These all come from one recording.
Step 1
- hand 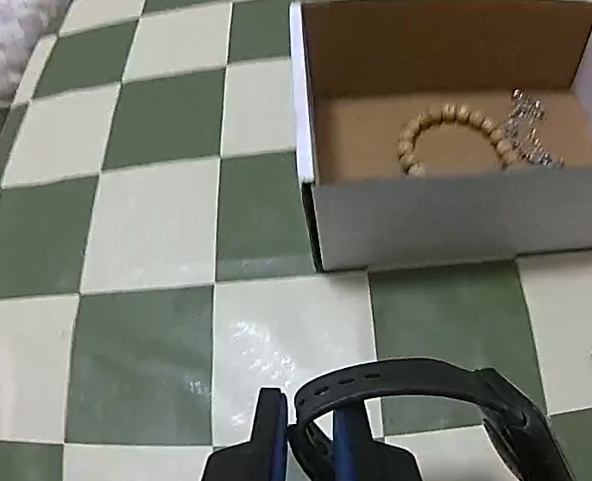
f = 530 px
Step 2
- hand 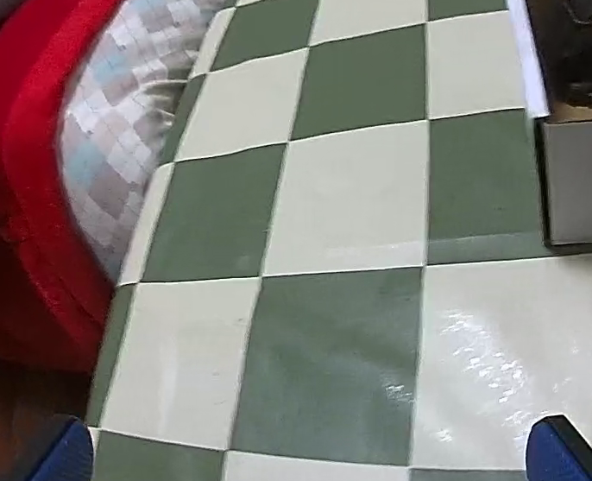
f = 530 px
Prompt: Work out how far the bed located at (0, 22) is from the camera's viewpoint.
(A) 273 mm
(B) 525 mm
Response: B

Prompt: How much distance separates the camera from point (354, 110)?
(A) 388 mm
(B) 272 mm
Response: B

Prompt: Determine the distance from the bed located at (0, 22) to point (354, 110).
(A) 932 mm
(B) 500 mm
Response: B

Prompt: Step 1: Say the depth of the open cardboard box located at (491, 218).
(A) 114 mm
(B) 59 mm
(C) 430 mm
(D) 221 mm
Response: D

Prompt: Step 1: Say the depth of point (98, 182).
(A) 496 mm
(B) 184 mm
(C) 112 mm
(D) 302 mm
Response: D

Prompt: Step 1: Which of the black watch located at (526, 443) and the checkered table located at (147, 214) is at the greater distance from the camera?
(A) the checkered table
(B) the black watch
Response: A

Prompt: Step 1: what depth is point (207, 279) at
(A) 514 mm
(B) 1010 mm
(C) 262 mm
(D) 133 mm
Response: C

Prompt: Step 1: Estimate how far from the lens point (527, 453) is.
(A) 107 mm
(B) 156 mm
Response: A

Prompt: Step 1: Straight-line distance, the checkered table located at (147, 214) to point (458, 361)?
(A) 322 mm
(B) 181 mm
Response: B

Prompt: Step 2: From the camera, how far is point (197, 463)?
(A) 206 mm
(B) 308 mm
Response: A

